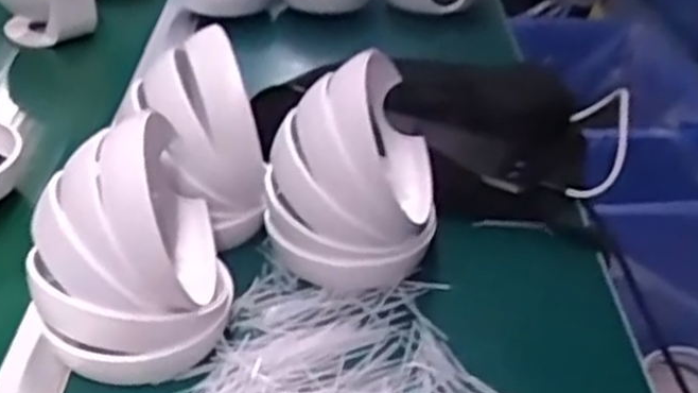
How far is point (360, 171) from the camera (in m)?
0.507
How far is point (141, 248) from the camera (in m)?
0.441
